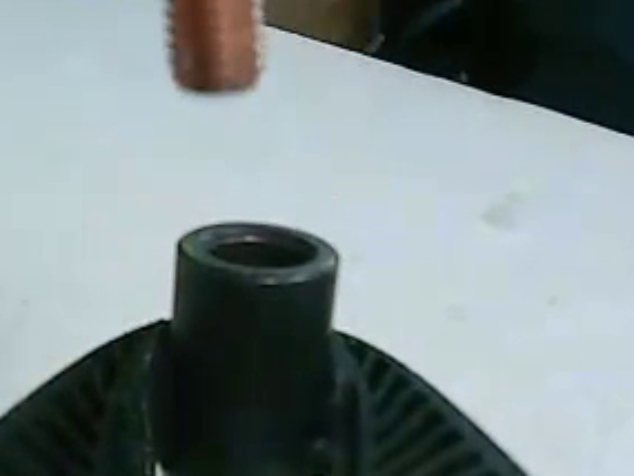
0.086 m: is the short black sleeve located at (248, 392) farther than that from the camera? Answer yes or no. yes
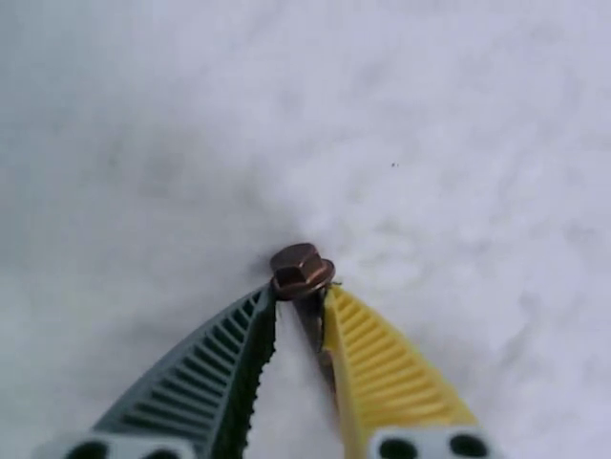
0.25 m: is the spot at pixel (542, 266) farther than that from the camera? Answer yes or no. no
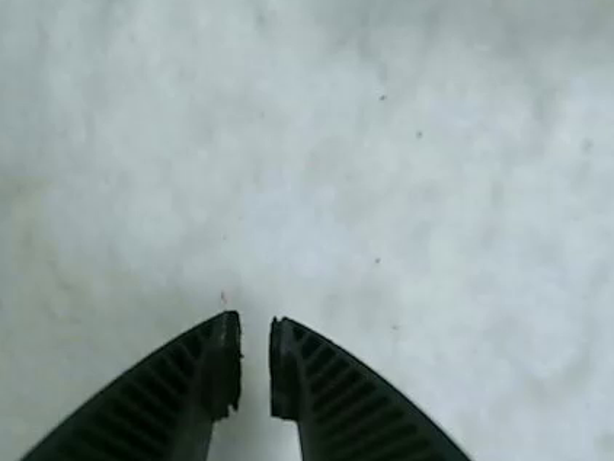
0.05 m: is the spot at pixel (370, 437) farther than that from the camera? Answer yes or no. yes
